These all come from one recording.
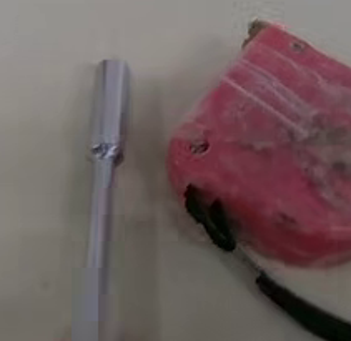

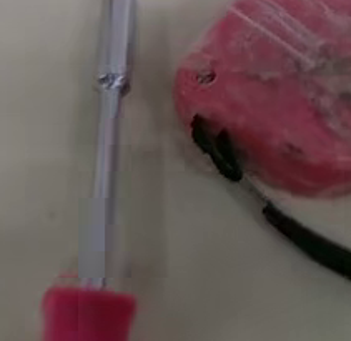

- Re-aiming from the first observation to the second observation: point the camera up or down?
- Down.
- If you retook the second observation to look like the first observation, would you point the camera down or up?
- Up.
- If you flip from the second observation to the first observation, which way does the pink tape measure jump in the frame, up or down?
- Down.
